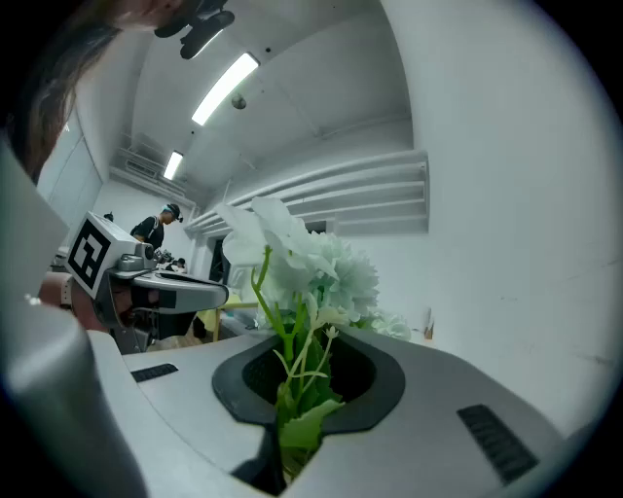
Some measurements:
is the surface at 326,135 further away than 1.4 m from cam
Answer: Yes
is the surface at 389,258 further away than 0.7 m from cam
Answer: Yes
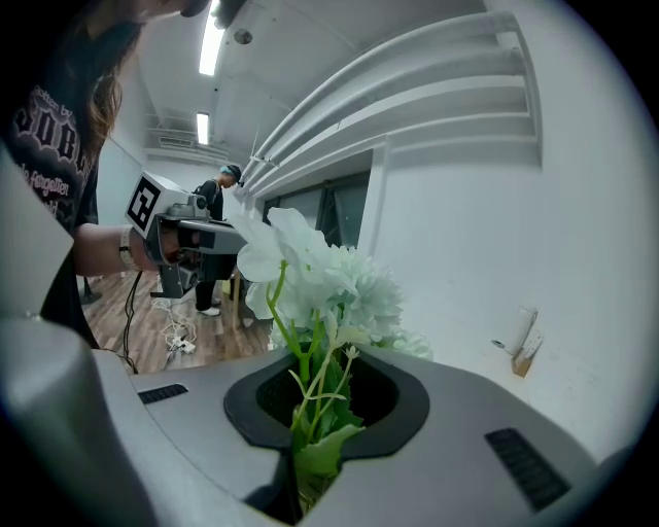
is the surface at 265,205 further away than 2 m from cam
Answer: Yes
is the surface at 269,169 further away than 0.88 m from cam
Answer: Yes
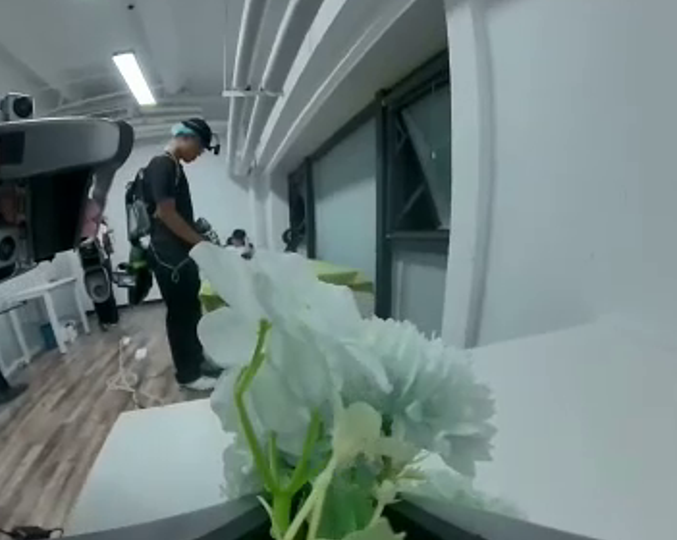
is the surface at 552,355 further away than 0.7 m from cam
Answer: No
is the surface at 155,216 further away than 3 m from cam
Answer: No
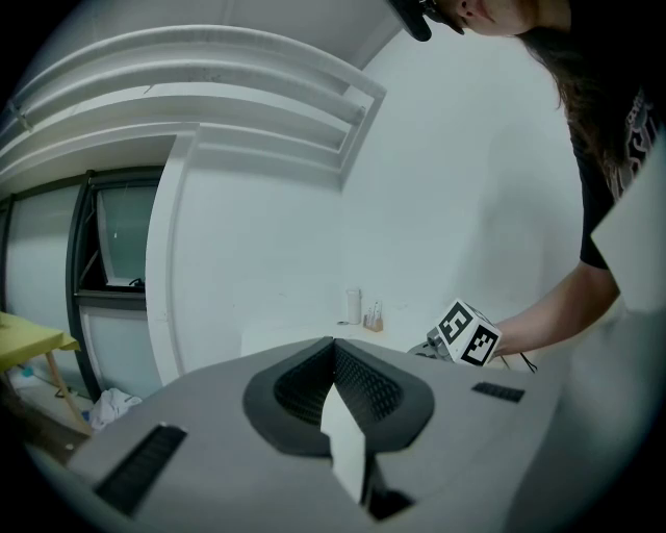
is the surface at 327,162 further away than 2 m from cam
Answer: No
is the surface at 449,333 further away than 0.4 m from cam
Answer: No
